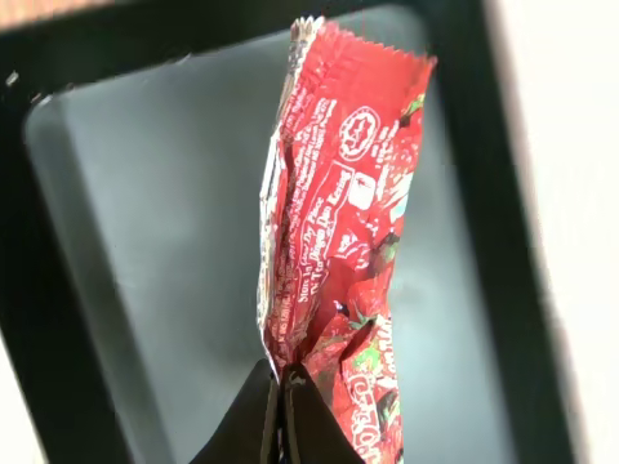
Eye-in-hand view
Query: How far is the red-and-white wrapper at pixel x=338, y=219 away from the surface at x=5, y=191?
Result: ~144 mm
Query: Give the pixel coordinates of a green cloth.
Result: I don't see a green cloth.
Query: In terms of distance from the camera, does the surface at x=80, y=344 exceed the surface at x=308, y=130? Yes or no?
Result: Yes
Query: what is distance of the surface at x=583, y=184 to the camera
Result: ~188 mm
